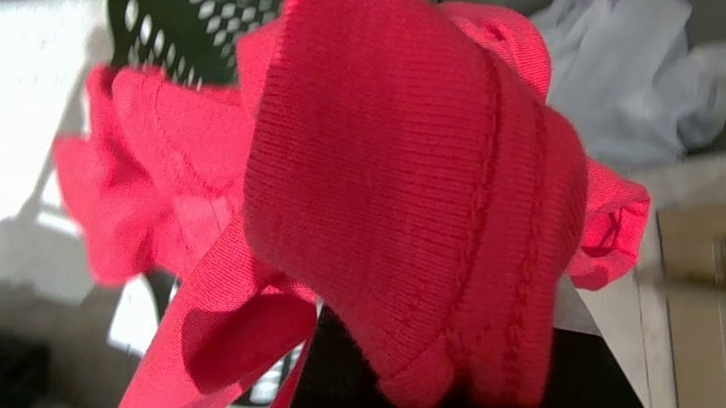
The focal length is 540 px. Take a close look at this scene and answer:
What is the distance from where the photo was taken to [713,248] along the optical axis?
0.64m

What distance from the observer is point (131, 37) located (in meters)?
0.46

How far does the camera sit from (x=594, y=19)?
0.59 m

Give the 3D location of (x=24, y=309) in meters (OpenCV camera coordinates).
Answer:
(-0.432, 0.134, 0.712)

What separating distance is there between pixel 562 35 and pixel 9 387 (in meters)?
0.66

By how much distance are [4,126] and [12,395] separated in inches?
15.99

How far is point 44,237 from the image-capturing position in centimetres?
72.3

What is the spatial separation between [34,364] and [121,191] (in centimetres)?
44.9

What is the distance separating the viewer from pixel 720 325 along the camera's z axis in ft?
2.11

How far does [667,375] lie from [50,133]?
0.91 metres

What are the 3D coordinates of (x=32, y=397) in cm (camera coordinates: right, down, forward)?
(-29.1, 17.0, 49.5)

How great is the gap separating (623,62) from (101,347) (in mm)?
714

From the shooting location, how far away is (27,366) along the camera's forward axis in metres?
0.65

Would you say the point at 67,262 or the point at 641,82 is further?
the point at 67,262

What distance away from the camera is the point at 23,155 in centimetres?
73.2

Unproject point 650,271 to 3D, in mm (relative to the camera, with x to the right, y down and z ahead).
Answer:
(412, 97, 750)

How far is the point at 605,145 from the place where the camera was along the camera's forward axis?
0.56 m

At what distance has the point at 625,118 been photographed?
530mm

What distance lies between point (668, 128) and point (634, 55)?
0.08 metres
